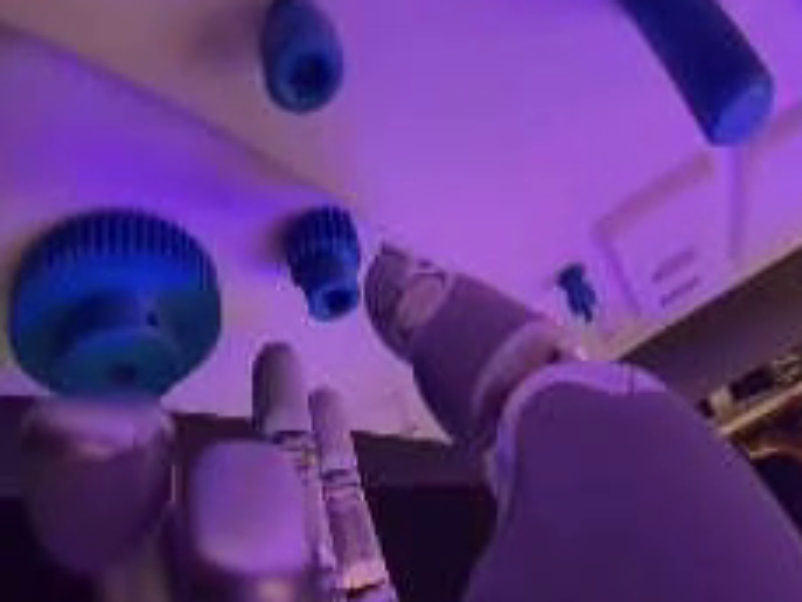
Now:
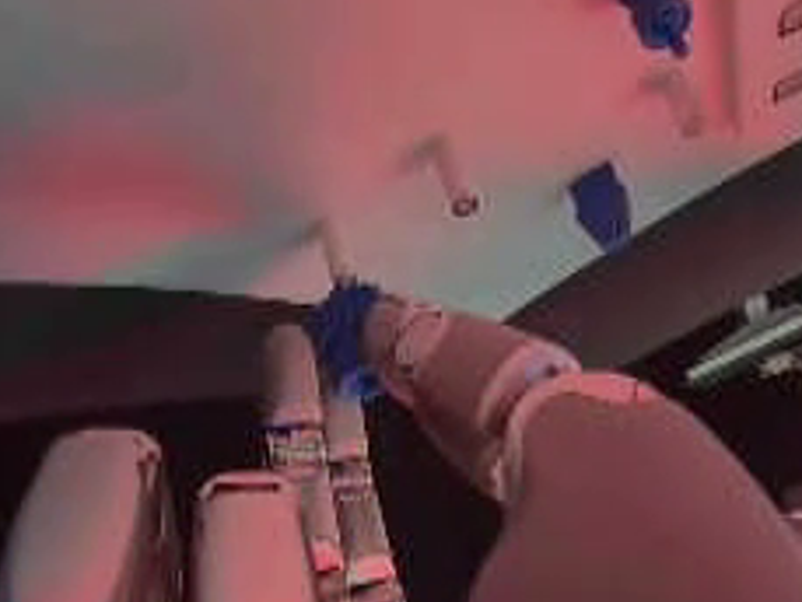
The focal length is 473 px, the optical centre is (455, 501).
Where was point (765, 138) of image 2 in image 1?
[670, 315]
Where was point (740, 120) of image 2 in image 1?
[645, 317]
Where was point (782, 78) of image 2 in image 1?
[666, 294]
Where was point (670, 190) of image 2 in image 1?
[606, 354]
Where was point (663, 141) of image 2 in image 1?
[595, 333]
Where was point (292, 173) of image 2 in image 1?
[381, 376]
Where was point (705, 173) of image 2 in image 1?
[630, 341]
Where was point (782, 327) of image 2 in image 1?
[746, 415]
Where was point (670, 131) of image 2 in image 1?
[599, 328]
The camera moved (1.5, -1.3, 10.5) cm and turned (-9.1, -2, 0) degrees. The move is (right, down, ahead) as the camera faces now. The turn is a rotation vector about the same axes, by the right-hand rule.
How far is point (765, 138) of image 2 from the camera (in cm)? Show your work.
Match in image 1: (670, 315)
Lens distortion: too large to triangulate
Estimated depth ≈ 16.4 cm
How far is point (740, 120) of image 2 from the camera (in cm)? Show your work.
Match in image 1: (645, 317)
Lens distortion: too large to triangulate
Estimated depth ≈ 14.1 cm
